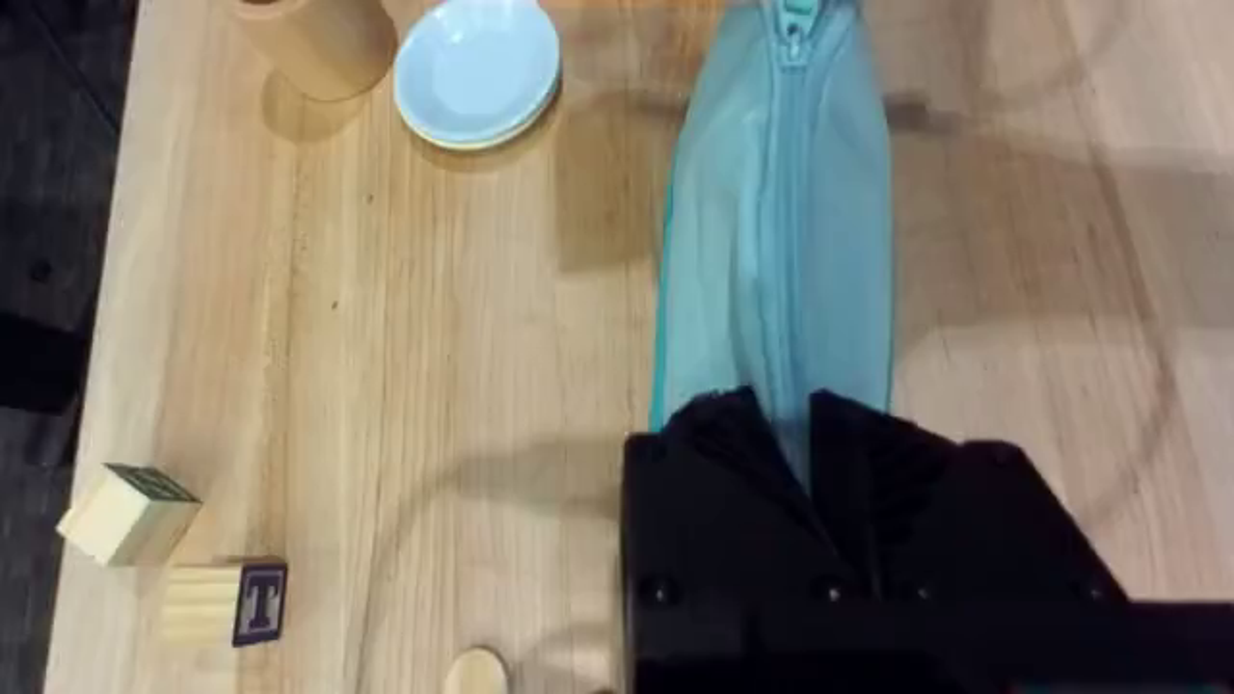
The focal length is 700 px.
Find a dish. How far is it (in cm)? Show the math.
Position in the image: (477, 72)
Opposite edges: (394, 76), (560, 76)
Apparent span = 560 - 394 = 166 px
Actual span ≈ 7.9 cm
Distance from the camera = focal length · actual span / apparent span = 700 · 7.9 / 166 = 33.3 cm
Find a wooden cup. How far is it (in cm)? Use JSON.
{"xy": [319, 41], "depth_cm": 31.0}
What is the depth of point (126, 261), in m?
0.34
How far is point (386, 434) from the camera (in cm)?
29.6
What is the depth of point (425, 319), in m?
0.31
